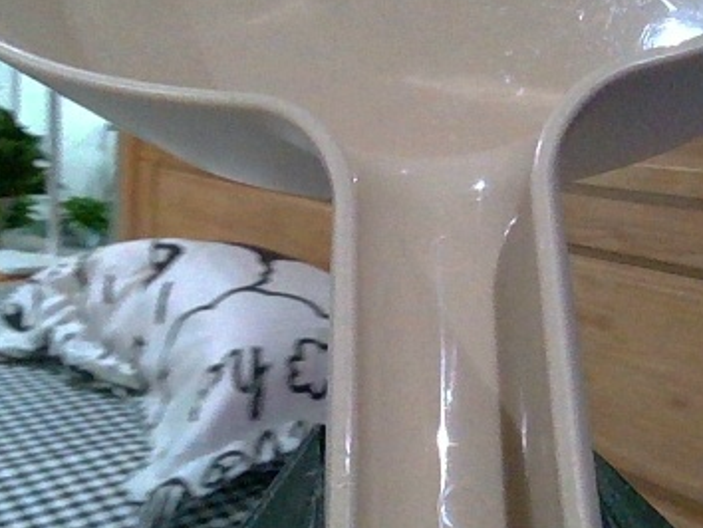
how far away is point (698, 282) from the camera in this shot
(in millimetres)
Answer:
697
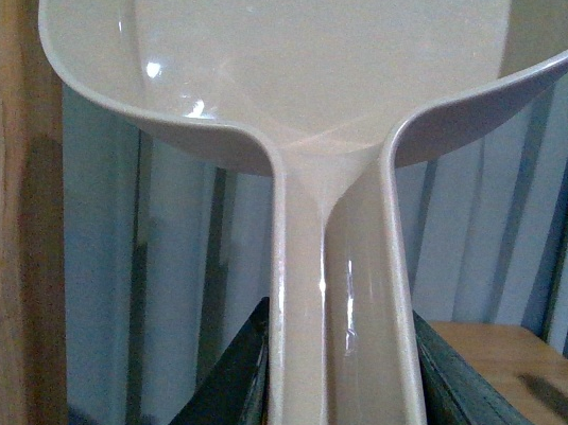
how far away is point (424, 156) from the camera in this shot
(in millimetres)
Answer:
118
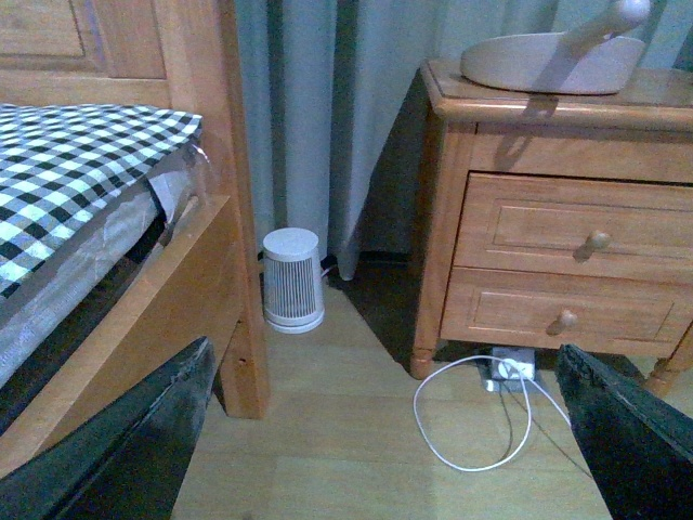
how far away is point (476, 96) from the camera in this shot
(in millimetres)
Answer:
525
